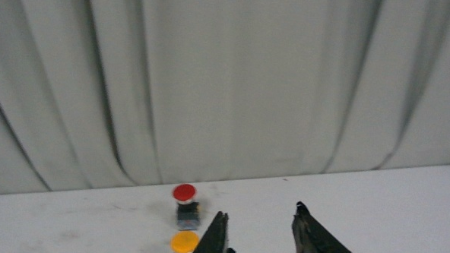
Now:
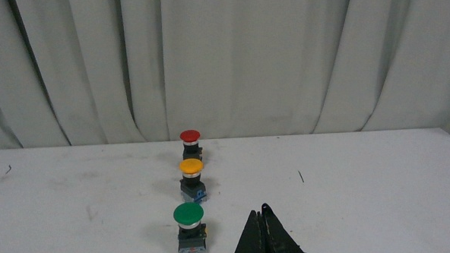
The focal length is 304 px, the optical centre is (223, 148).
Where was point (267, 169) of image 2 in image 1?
[275, 227]
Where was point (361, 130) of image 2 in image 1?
[379, 168]
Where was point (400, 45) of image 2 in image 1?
[430, 81]
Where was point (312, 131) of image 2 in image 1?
[324, 171]
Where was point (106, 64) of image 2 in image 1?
[83, 109]
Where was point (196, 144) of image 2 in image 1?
[191, 202]
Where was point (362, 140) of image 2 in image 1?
[381, 182]
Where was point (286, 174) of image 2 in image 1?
hidden
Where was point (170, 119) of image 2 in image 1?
[162, 164]
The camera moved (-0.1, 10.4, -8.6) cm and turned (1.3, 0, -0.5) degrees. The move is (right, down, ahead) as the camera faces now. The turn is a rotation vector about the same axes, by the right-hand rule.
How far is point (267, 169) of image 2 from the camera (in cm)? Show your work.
In image 1: (275, 227)
Lens distortion: small
Corrected for the turn = (275, 227) rotated by (-1.3, 0, 0.5) degrees = (275, 235)
Parallax in y = 235 - 169 = 66 px
Pixels from centre = 235 - 148 = 87 px
Depth = (focal length · move down - pixels from centre · move ahead) / parallax = (304 · 10.4 - 87 · (-8.6)) / 66 = (3161.6 - (-748.2)) / 66 = 3909.8 / 66 = 59.2 cm
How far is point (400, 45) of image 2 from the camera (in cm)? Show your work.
In image 1: (430, 81)
Lens distortion: small
Corrected for the turn = (430, 81) rotated by (-1.3, 0, 0.5) degrees = (430, 90)
Parallax in y = 90 - 45 = 45 px
Pixels from centre = 90 - 148 = -58 px
Depth = (focal length · move down - pixels from centre · move ahead) / parallax = (304 · 10.4 - (-58) · (-8.6)) / 45 = (3161.6 - 498.8) / 45 = 2662.8 / 45 = 59.2 cm
